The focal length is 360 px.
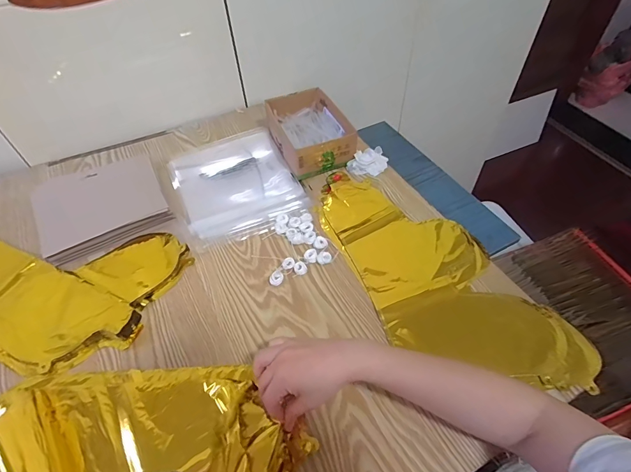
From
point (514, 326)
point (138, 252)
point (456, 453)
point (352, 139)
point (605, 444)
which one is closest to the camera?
point (605, 444)

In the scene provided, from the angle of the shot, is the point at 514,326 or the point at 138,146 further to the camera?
the point at 138,146

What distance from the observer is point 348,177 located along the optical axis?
68.3cm

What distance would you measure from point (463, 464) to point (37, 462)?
0.450 metres

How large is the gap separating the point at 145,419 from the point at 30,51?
2.080 ft

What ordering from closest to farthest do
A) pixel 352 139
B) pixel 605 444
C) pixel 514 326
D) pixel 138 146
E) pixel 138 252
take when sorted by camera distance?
pixel 605 444, pixel 514 326, pixel 138 252, pixel 352 139, pixel 138 146

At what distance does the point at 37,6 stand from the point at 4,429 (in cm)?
62.0

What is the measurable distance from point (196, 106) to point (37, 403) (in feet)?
2.086

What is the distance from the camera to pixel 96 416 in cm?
42.2

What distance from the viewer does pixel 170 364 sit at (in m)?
0.468

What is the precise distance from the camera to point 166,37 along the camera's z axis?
0.705 metres

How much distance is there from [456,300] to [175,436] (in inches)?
15.72

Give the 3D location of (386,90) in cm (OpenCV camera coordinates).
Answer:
(21.6, -43.9, 109.5)

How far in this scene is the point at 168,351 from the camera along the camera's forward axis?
0.480 meters

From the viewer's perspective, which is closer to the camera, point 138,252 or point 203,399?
point 203,399

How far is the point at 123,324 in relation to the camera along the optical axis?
488 mm

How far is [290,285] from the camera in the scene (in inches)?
21.36

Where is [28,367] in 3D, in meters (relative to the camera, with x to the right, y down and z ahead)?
(-0.372, 0.171, 0.469)

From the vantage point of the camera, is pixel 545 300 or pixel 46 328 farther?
pixel 545 300

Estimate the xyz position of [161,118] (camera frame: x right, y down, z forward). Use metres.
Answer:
(-0.334, -0.255, 0.793)

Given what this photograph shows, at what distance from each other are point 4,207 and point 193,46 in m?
0.468

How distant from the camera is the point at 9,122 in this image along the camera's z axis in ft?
2.222

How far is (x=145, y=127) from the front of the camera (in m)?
0.788
